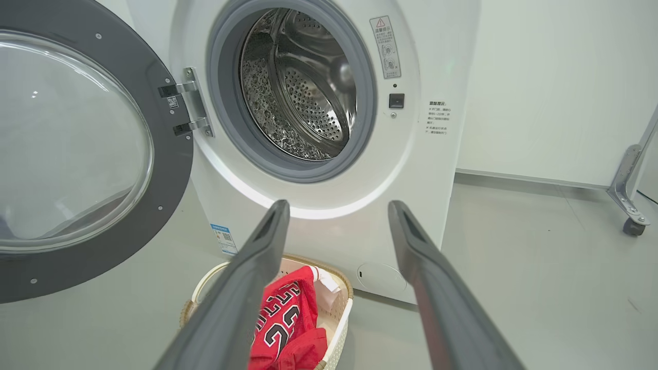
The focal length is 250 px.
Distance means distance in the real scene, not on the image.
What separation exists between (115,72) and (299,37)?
1.722 ft

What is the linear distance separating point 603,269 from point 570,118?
1.460 ft

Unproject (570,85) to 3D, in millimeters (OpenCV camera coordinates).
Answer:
(691, -353, 681)

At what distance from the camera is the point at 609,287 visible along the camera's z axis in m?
0.553

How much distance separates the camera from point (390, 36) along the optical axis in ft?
1.036

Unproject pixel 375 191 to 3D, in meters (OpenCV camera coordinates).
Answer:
(0.080, -0.028, 0.438)

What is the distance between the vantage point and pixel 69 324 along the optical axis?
0.575 metres

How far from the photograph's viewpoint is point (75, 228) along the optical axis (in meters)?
0.336

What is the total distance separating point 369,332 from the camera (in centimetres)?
52.7

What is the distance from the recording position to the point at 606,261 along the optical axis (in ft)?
2.022

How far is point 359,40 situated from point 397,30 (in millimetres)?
52

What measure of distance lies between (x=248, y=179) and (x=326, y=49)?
0.458 m

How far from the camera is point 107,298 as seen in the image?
640 mm

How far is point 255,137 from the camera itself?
1.777ft

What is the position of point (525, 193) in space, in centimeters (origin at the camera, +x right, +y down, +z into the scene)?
(72.8, -5.4, 91.3)

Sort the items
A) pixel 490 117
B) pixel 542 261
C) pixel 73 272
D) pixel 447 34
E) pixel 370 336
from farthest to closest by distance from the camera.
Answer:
pixel 490 117 > pixel 542 261 > pixel 370 336 > pixel 73 272 > pixel 447 34

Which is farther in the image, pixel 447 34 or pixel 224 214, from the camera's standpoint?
pixel 224 214

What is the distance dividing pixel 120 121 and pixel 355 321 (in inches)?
22.00

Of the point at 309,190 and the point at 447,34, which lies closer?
the point at 447,34

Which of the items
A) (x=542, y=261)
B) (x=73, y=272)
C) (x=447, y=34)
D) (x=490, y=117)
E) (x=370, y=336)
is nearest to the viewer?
(x=447, y=34)

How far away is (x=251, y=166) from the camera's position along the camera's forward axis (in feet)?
1.694

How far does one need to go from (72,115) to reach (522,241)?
1008 millimetres
